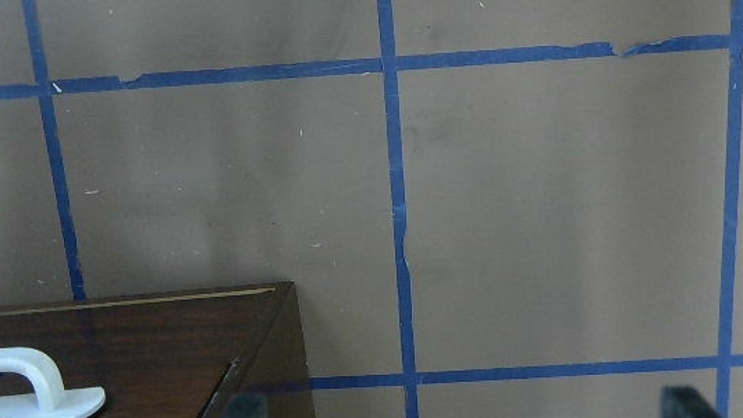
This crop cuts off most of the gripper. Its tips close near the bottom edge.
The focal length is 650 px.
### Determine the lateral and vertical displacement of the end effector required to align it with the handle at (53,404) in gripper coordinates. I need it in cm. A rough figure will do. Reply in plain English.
To center the handle at (53,404) on the tool axis, the gripper moves 19 cm to the left and 8 cm down.

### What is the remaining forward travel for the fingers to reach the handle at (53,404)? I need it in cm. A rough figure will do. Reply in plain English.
For the fingertips to be even with the handle at (53,404), the arm must advance 15 cm.

